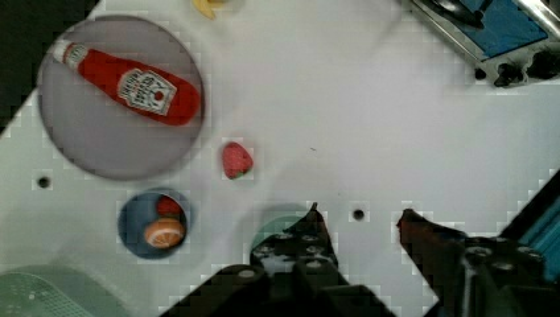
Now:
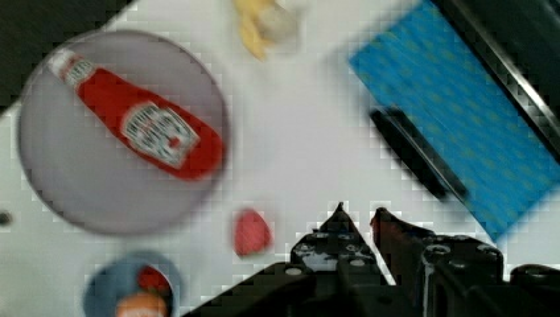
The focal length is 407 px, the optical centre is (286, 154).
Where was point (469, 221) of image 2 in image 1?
hidden
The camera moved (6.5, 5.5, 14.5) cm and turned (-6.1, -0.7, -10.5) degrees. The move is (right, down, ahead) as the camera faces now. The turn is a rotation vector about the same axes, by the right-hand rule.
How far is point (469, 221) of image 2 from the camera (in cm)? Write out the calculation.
Match in image 1: hidden, so can't triangulate
Depth by eye ≈ 49.2 cm
